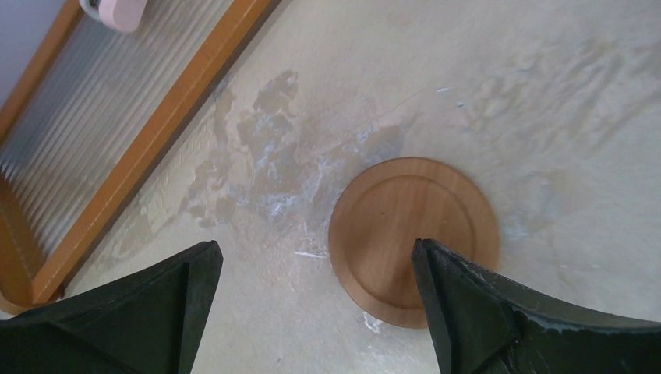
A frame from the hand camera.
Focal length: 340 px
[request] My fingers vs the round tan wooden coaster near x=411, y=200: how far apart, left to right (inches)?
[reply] 1.9 inches right
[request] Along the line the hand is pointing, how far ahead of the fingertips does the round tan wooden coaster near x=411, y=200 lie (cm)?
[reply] About 3.6 centimeters
